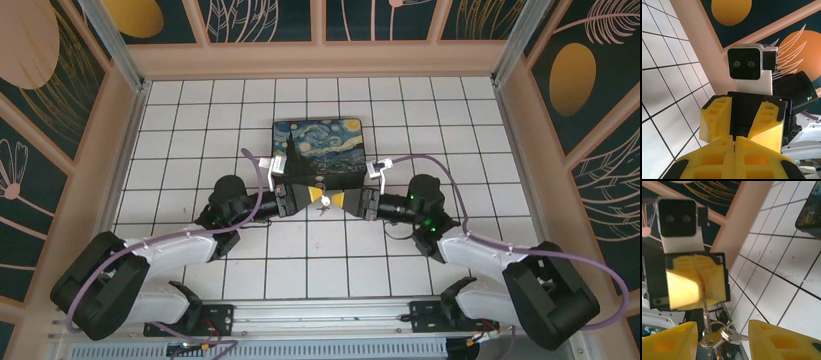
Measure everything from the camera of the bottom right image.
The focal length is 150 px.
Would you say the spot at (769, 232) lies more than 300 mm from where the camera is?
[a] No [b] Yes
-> b
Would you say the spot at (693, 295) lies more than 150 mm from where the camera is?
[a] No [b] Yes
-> a
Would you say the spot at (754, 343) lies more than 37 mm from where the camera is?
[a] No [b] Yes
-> b
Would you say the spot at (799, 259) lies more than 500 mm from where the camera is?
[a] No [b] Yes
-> a
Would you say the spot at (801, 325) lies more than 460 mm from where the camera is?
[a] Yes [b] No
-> b
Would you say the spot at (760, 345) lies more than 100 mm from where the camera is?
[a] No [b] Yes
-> a
